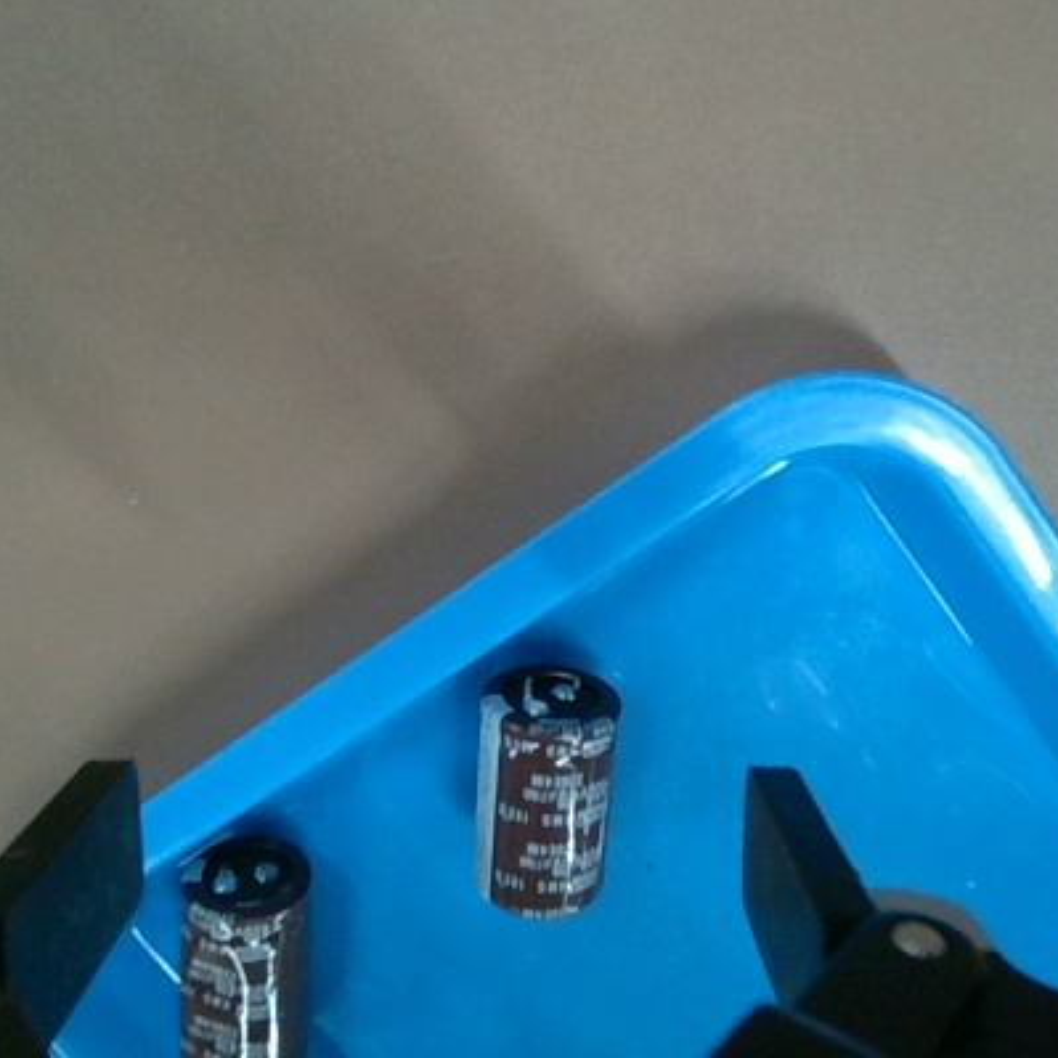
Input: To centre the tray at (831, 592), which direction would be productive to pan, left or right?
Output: Right
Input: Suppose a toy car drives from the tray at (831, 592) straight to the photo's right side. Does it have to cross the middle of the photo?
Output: No
